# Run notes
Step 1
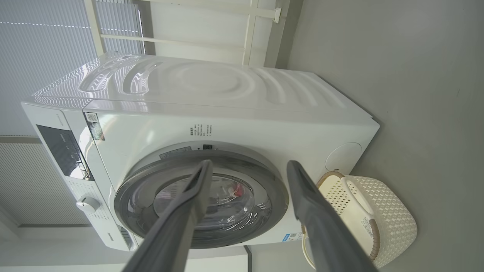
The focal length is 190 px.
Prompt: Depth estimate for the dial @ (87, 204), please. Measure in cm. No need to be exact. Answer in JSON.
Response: {"estimate_cm": 50}

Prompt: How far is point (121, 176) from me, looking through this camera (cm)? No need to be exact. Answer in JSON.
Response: {"estimate_cm": 47}

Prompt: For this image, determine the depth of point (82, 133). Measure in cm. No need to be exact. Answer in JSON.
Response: {"estimate_cm": 39}

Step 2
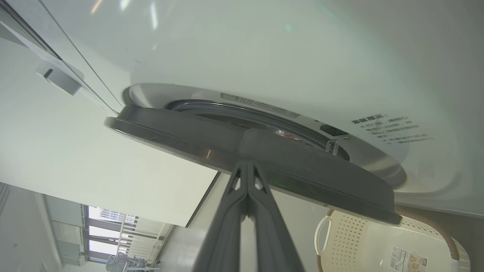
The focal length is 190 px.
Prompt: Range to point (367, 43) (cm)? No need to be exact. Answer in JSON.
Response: {"estimate_cm": 8}

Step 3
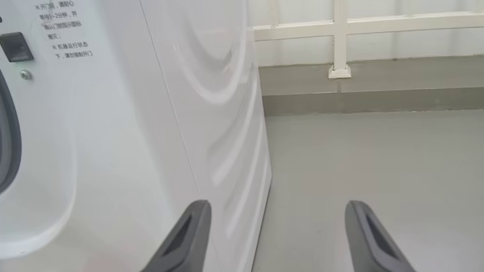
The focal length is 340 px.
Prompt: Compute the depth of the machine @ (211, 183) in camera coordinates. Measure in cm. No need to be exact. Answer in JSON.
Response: {"estimate_cm": 43}

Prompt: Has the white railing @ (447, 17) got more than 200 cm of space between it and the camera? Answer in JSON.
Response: {"estimate": false}

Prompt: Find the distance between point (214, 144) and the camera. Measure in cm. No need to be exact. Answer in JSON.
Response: {"estimate_cm": 44}

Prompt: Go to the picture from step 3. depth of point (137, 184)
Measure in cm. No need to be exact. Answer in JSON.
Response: {"estimate_cm": 32}

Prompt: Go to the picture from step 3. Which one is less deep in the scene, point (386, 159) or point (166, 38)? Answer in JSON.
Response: {"estimate": "point (166, 38)"}

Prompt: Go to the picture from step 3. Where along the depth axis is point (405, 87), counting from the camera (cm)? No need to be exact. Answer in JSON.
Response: {"estimate_cm": 105}

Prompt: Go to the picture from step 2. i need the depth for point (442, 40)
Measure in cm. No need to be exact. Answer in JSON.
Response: {"estimate_cm": 6}

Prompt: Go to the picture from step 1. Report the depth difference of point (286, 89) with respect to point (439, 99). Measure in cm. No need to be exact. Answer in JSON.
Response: {"estimate_cm": 25}

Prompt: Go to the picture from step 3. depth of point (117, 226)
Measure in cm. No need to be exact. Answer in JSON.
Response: {"estimate_cm": 36}

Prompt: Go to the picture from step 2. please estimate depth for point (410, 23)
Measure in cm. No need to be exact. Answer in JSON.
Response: {"estimate_cm": 6}

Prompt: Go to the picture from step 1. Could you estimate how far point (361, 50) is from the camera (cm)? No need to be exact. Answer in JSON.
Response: {"estimate_cm": 62}

